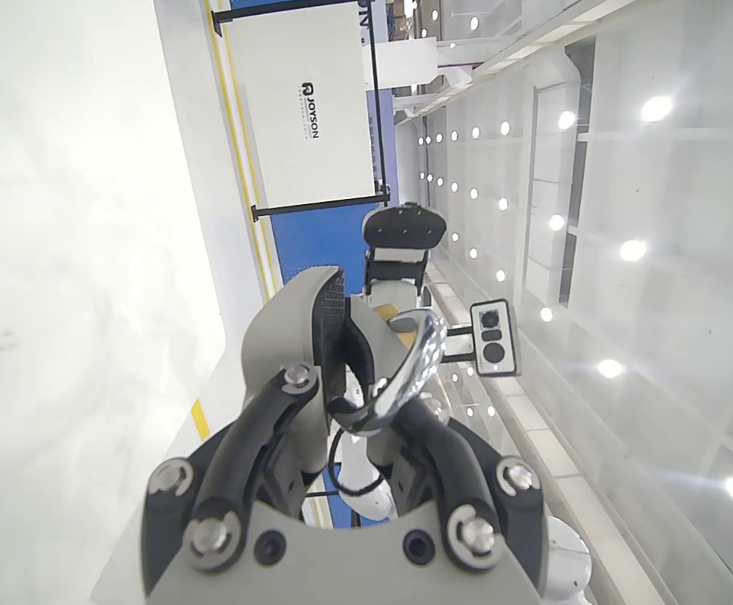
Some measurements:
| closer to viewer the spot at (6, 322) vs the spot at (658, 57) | the spot at (6, 322) |
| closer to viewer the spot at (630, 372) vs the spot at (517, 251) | the spot at (630, 372) |
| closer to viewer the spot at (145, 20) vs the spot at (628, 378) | the spot at (145, 20) |
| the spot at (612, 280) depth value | 17 feet |
